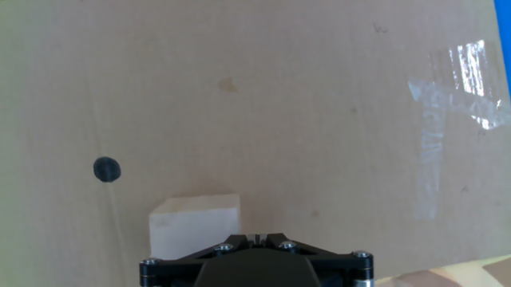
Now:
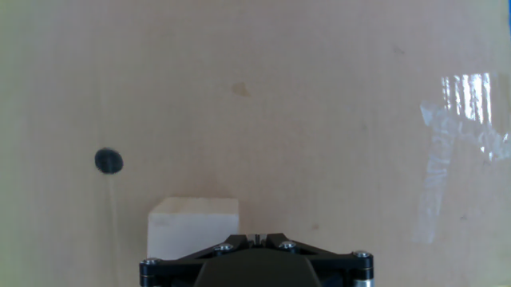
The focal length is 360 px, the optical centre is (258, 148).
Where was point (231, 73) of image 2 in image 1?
[217, 71]
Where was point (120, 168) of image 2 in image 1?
[119, 175]
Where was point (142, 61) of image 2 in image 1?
[128, 68]
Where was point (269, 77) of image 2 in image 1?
[254, 71]
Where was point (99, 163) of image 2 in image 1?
[98, 172]
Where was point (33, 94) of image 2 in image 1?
[28, 111]
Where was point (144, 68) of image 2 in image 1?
[131, 74]
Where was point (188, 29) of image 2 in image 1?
[170, 32]
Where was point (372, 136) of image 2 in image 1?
[362, 118]
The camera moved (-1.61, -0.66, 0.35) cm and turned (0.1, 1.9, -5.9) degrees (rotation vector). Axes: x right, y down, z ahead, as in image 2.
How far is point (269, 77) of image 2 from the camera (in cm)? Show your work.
Match in image 1: (254, 71)
Lens distortion: small
Without the rotation = (254, 71) rotated by (-0.1, -1.9, 5.9) degrees = (250, 71)
Parallax in x = 250 - 269 = -19 px
Pixels from centre = 250 - 258 = -8 px
Depth = (focal length · move right - pixels from centre · move ahead) / parallax = (360 · (-1.61) - (-8) · 0.35) / (-19) = (-579.6 - (-2.8)) / (-19) = -576.8 / (-19) = 30.4 cm
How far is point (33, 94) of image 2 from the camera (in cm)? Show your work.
Match in image 1: (28, 111)
Lens distortion: small
Without the rotation = (28, 111) rotated by (-0.1, -1.9, 5.9) degrees = (16, 86)
Parallax in x = 16 - 33 = -17 px
Pixels from centre = 16 - 258 = -242 px
Depth = (focal length · move right - pixels from centre · move ahead) / parallax = (360 · (-1.61) - (-242) · 0.35) / (-17) = (-579.6 - (-84.7)) / (-17) = -494.9 / (-17) = 29.1 cm
